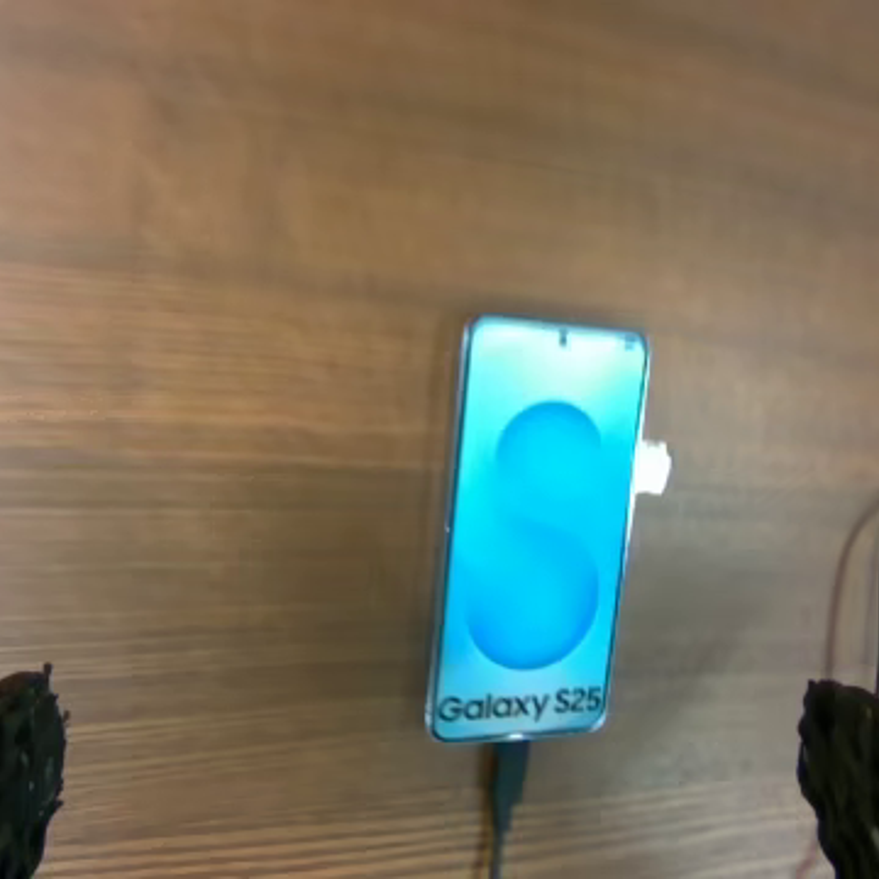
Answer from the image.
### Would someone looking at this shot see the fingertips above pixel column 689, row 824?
Yes

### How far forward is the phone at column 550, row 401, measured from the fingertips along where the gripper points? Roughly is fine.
18 centimeters

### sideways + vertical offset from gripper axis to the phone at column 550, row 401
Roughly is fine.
Right by 4 centimeters, down by 3 centimeters

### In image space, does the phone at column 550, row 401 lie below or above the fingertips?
Above

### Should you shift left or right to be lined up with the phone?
Right

